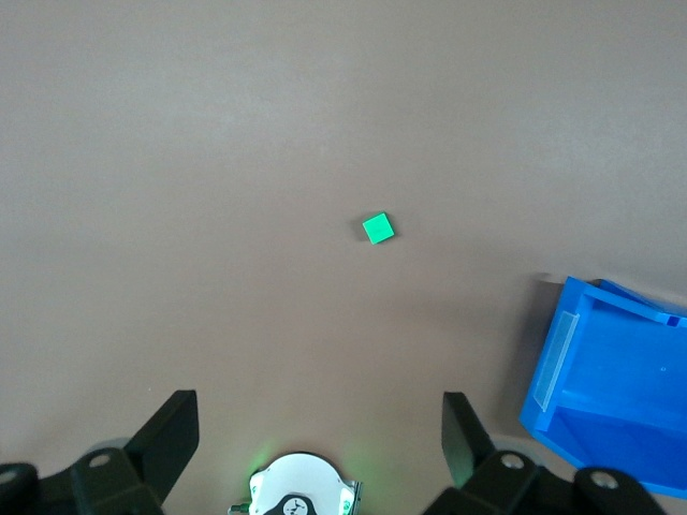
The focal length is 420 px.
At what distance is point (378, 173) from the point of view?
0.600m

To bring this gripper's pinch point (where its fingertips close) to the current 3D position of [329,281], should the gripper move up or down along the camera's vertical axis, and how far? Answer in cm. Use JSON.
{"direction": "up", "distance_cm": 3.3}

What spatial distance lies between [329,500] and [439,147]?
1.907 ft

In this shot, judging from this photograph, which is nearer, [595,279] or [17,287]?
[595,279]

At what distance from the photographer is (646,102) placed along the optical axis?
559mm

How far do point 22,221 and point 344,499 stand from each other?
2.249 ft

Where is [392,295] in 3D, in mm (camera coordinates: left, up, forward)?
(-70, -51, 634)

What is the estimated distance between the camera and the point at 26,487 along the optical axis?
9.7 centimetres

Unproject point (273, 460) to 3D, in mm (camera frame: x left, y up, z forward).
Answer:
(124, -337, 702)

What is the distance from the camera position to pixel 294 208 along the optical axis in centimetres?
61.8

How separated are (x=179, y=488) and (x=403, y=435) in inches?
15.95

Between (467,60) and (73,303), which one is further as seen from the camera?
(73,303)

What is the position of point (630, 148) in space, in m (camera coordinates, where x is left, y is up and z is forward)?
(-0.394, 0.158, 0.572)

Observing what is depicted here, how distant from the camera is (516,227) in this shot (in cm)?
60.3

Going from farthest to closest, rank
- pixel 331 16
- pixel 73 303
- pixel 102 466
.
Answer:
pixel 73 303 > pixel 331 16 > pixel 102 466

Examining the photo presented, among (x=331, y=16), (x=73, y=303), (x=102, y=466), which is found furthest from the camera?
(x=73, y=303)

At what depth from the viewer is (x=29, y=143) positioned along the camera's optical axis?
2.048ft

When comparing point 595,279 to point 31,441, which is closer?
point 595,279

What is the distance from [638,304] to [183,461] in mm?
535

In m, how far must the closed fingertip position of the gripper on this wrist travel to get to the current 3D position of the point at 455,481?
0.057

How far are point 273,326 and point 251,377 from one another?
0.095 meters

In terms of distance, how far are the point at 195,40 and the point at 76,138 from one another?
235 mm

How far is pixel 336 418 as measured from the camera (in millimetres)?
679

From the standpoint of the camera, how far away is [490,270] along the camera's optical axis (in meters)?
0.617

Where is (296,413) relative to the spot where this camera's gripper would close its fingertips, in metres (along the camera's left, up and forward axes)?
(0.071, -0.187, 0.517)

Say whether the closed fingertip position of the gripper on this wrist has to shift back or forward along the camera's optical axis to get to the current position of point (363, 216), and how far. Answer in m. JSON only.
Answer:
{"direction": "forward", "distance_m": 0.450}

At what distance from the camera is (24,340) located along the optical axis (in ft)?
2.269
